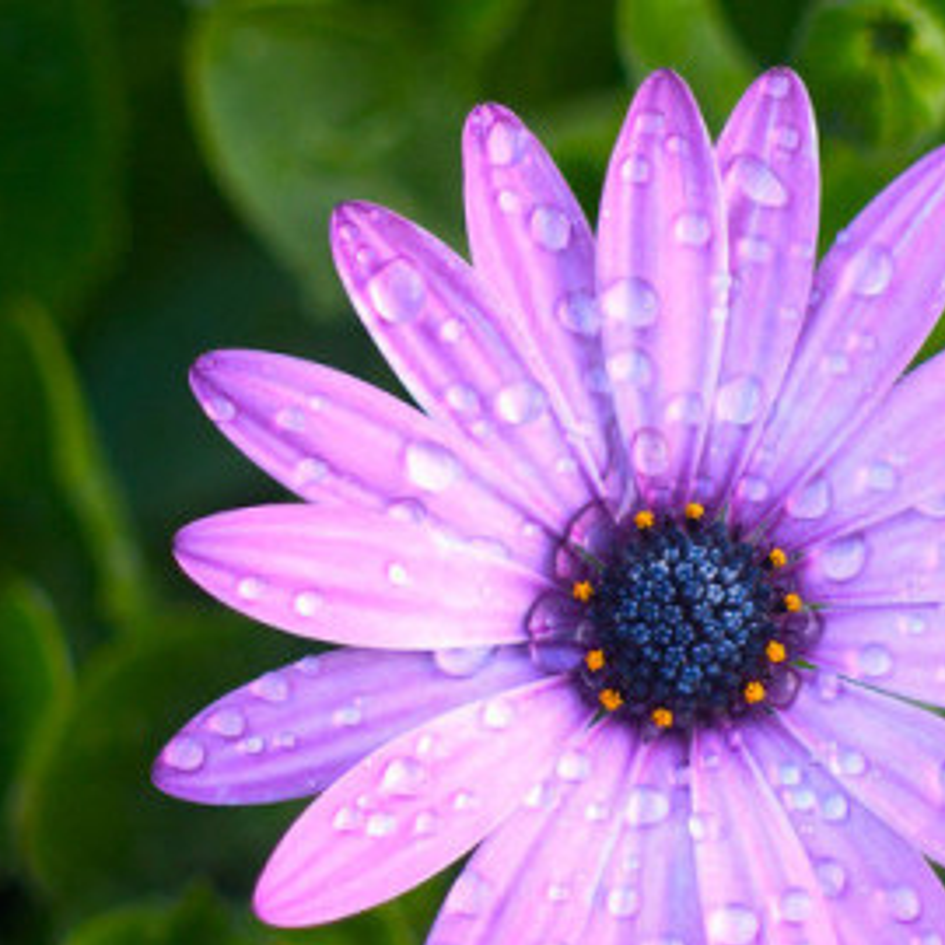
**From the flower petal near (663, 281), how far is the purple daisy flower near (680, 607)?
[1] 4.4 centimeters [2] 2.3 centimeters [3] 8.6 centimeters**
[2]

**will need to grip the flower petal near (663, 281), how wide is it
In cm, please.**
0.7 centimeters.

**The flower center disc near (684, 621) width, in cm?**
1.2 centimeters.

**Check the length of the flower petal near (663, 281). In cm, please.**
2.4 centimeters.

